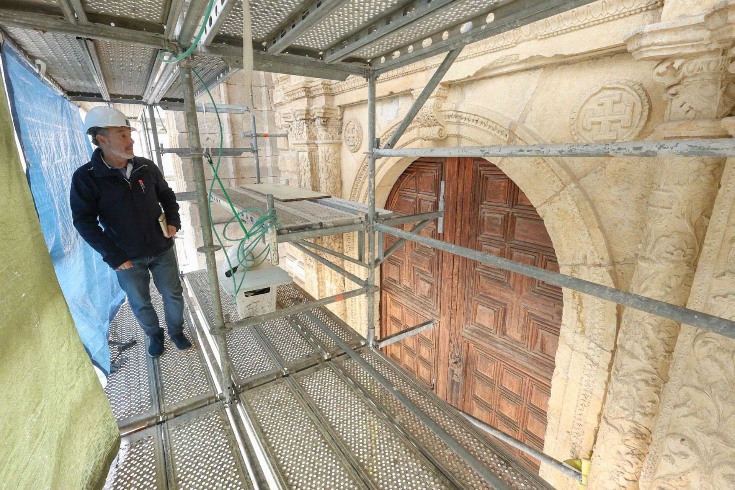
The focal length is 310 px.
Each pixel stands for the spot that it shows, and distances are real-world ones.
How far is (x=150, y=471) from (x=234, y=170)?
5.88 m

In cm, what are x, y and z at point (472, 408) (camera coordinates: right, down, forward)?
(118, 184, 353)

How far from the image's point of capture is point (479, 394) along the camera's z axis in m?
3.42

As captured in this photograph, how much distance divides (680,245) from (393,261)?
9.63ft

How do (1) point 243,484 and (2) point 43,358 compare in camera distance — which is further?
(1) point 243,484

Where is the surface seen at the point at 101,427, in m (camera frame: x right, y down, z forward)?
(-1.29, 0.88, 1.52)

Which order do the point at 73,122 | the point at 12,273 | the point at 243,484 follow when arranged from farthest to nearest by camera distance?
1. the point at 73,122
2. the point at 243,484
3. the point at 12,273

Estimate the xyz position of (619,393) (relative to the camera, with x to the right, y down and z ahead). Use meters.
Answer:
(1.57, 0.92, 1.96)

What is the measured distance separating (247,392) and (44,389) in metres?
1.03

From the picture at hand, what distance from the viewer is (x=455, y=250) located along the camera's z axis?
1.59 m

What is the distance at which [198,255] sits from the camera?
6.38m

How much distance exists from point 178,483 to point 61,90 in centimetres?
406

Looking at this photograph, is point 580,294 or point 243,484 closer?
point 243,484

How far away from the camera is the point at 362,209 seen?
2740 mm

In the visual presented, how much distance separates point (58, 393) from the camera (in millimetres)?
1279

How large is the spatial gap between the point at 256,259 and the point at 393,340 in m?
1.39

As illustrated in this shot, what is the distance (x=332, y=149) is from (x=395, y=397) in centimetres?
346

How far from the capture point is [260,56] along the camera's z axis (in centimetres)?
174

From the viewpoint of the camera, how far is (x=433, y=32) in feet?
5.58

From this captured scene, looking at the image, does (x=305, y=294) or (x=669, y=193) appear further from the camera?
(x=305, y=294)

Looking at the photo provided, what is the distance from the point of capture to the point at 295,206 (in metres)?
2.75

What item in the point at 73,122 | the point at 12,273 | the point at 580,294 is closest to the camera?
the point at 12,273

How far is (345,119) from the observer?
433cm
